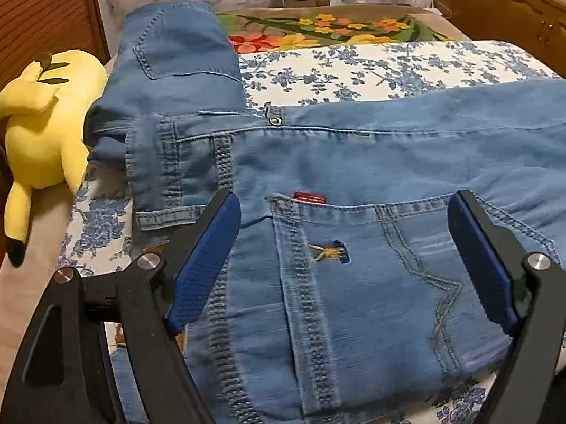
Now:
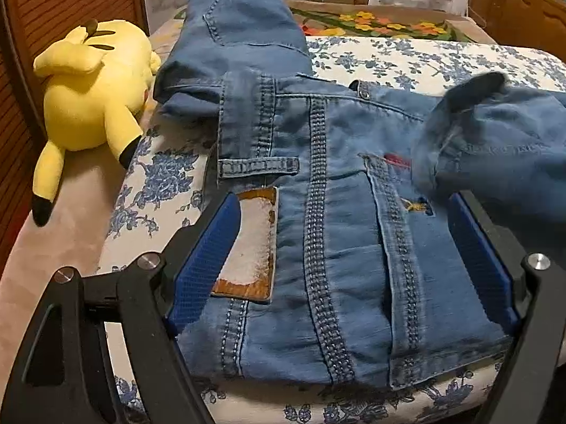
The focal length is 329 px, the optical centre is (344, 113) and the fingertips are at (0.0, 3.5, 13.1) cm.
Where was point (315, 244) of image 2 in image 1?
[218, 302]
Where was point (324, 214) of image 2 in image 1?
[228, 268]
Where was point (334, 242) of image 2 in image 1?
[236, 299]
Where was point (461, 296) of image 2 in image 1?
[394, 347]
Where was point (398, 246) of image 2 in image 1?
[301, 304]
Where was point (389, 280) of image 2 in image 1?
[292, 341]
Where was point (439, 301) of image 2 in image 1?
[359, 358]
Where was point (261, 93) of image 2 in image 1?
[162, 141]
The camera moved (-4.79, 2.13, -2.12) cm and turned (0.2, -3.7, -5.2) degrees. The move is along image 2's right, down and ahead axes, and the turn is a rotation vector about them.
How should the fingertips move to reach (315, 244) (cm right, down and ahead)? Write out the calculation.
Same point in image 1: (218, 302)
Lens distortion: too large to triangulate
Depth by eye ~ 16.4 cm
Right of the camera ~ -1.5 cm
Down from the camera ~ 6.9 cm
From the fingertips = (right, down, depth) - fingertips = (-1.5, 6.9, 16.4) - (0.0, 3.5, 13.1) = (-1.5, 3.4, 3.3) cm
Would the fingertips close on that exact spot? no
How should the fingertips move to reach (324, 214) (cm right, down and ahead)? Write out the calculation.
Same point in image 1: (228, 268)
Lens distortion: too large to triangulate
Depth by eye ~ 17.8 cm
Right of the camera = (x - centre x) * depth / focal length = (324 - 344) * 17.8 / 329 = -1.1 cm
Down from the camera = (y - centre y) * depth / focal length = (214 - 113) * 17.8 / 329 = 5.5 cm
From the fingertips = (right, down, depth) - fingertips = (-1.1, 5.5, 17.8) - (0.0, 3.5, 13.1) = (-1.1, 2.0, 4.7) cm
Would the fingertips close on that exact spot? no
